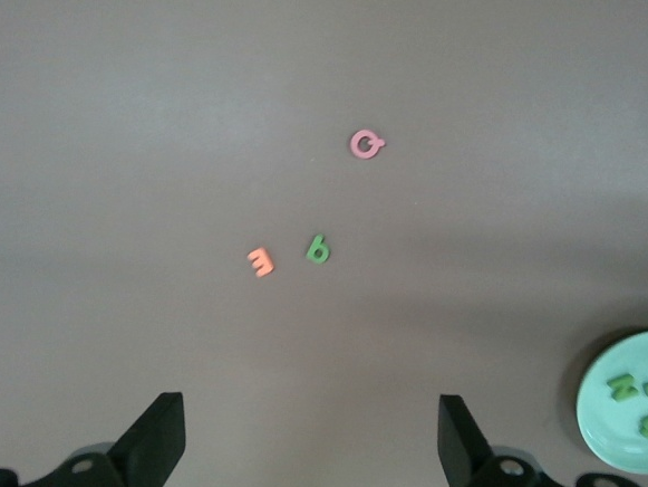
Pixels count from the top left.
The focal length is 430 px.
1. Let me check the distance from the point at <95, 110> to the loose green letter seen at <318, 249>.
approx. 315 mm
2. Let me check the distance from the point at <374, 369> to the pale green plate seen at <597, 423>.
approx. 308 mm
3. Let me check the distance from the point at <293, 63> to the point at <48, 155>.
approx. 320 mm
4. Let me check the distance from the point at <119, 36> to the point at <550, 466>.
approx. 780 mm
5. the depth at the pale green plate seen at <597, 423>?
approx. 555 mm
